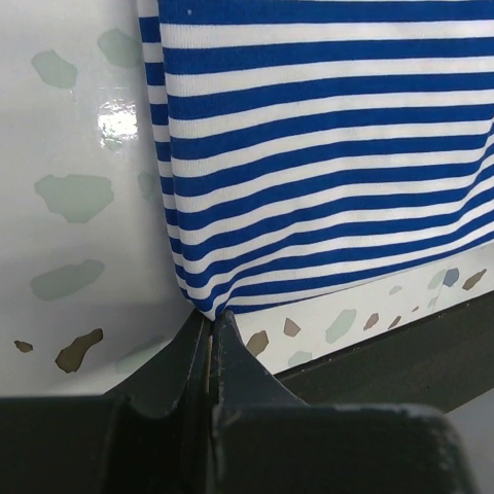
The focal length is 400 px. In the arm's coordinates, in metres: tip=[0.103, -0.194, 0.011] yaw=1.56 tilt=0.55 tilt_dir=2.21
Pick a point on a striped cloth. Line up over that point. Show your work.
Striped cloth: at (346, 143)
Spot straight below the gripper: (209, 311)
Offset right in the picture ≈ 0.042 m
Offset up in the picture ≈ 0.061 m
Picture right, in the arm's axes = (cos(yaw), sin(yaw)) = (cos(1.56), sin(1.56)) = (0.011, 1.000)
Picture up, in the arm's axes = (-sin(yaw), cos(yaw)) = (-1.000, 0.011)
Move = offset right · picture right + offset up · picture up = 0.042 · (0.011, 1.000) + 0.061 · (-1.000, 0.011) = (-0.061, 0.043) m
Target = tip + move = (0.103, -0.194) + (-0.061, 0.043) = (0.042, -0.151) m
Distance to move = √((-0.061)² + 0.043²) = 0.075 m
Lined up already (within 0.02 m)? 0.075 ≥ 0.02, so no
